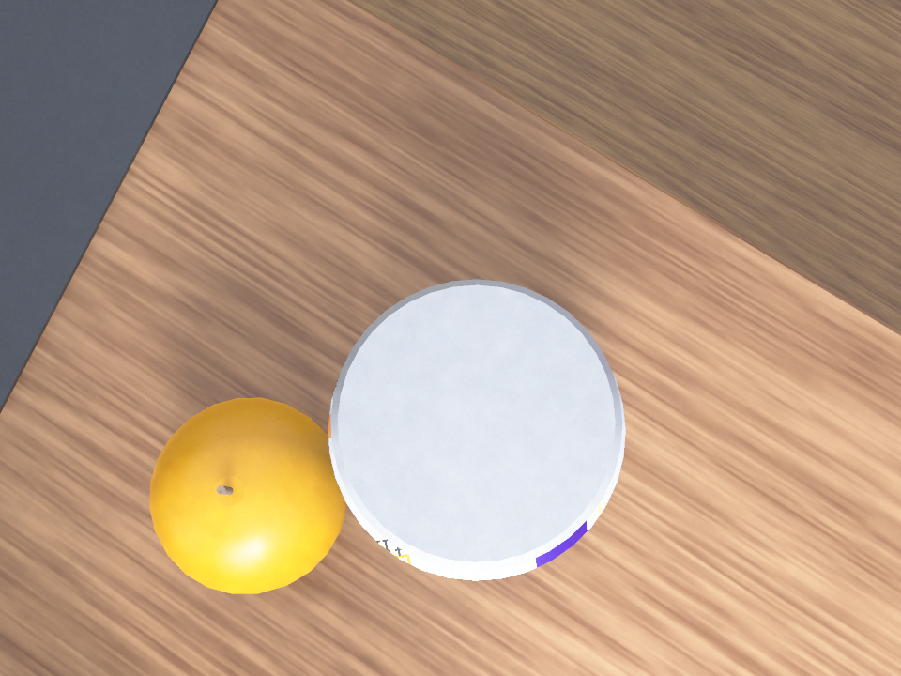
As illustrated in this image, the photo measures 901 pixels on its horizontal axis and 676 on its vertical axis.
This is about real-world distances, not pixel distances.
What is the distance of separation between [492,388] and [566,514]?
3.6cm

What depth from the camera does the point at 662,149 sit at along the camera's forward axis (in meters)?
1.15

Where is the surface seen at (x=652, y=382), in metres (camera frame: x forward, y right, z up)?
(0.374, 0.071, -0.016)

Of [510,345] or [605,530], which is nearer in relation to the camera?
[510,345]

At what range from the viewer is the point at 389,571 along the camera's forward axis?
0.36 metres

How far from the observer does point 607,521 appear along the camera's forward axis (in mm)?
366

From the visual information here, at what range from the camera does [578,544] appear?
36.4 centimetres

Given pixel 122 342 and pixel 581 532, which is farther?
pixel 122 342

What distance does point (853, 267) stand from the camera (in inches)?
43.92

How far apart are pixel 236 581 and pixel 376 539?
0.220ft

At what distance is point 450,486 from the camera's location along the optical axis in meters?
0.26

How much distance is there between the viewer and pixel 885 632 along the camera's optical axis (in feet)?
1.17

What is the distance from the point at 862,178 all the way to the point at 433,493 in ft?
3.28

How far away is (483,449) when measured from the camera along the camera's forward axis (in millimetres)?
261

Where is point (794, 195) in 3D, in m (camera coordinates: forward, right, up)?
(1.131, 0.365, 0.151)

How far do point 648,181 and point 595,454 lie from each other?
15.8 cm

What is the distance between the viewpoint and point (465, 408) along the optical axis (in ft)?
0.86

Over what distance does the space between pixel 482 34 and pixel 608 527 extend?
90.2cm

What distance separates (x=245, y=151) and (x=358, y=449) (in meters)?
0.17

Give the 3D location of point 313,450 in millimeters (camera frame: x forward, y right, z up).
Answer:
(328, -42, -34)
